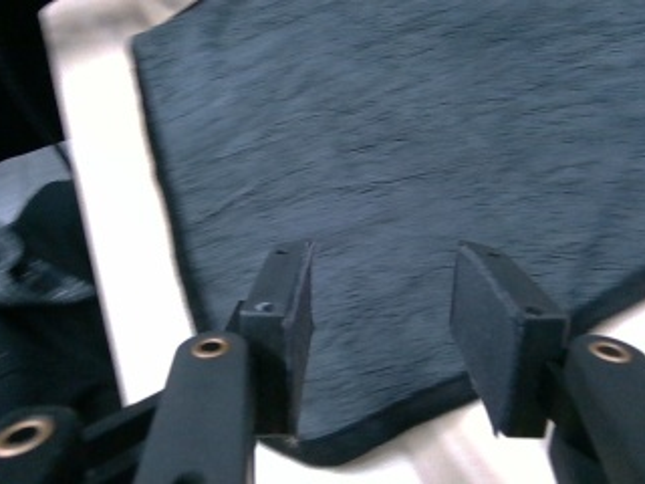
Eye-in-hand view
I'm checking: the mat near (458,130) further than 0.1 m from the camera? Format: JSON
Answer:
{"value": true}
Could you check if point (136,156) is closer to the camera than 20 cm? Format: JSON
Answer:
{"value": false}
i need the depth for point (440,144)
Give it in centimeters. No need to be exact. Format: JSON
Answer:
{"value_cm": 21}
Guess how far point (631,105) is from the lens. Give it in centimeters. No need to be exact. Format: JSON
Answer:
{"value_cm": 19}
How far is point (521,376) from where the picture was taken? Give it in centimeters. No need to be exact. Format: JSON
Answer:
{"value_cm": 7}
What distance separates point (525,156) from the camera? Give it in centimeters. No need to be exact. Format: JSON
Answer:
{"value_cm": 19}
